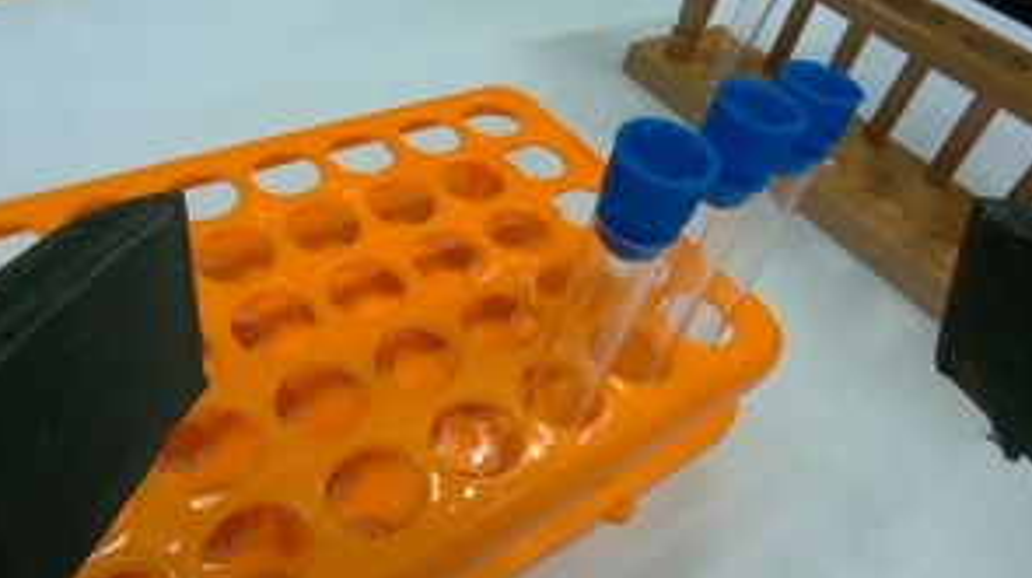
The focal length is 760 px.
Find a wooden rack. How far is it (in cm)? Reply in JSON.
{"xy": [890, 201], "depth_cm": 30.2}
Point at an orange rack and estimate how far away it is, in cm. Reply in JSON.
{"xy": [358, 485], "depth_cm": 14.4}
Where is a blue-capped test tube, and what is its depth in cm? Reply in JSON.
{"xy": [659, 180], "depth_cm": 11.1}
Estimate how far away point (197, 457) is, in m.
0.143
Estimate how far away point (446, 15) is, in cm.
38.4
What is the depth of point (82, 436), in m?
0.065
